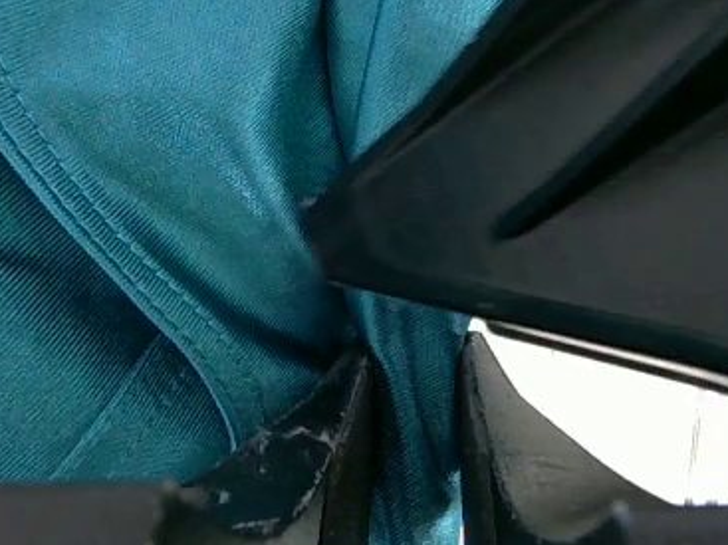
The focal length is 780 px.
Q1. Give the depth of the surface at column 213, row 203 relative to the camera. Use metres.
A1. 0.123

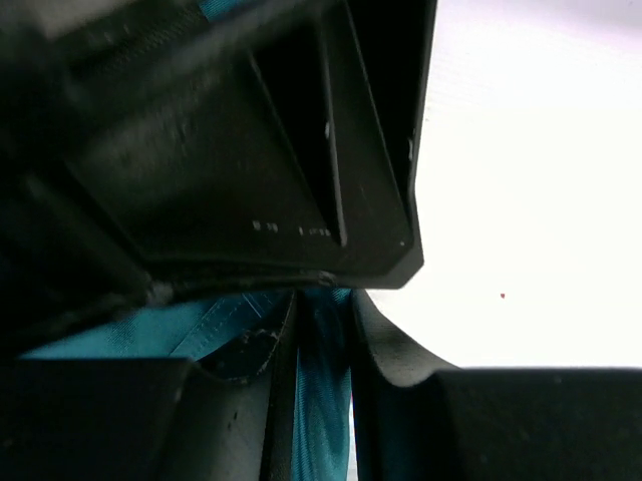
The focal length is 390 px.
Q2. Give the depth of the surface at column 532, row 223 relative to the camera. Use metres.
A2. 0.166

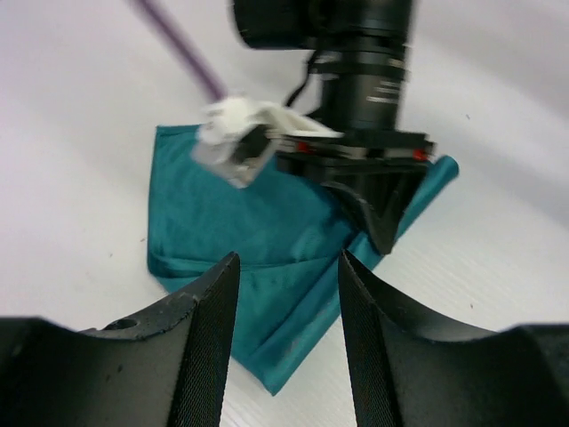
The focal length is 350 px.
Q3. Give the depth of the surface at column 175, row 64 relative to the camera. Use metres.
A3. 0.379

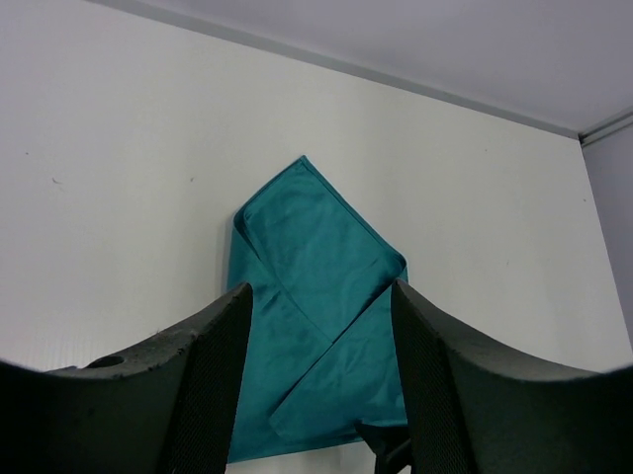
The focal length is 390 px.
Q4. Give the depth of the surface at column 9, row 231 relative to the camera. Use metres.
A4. 0.352

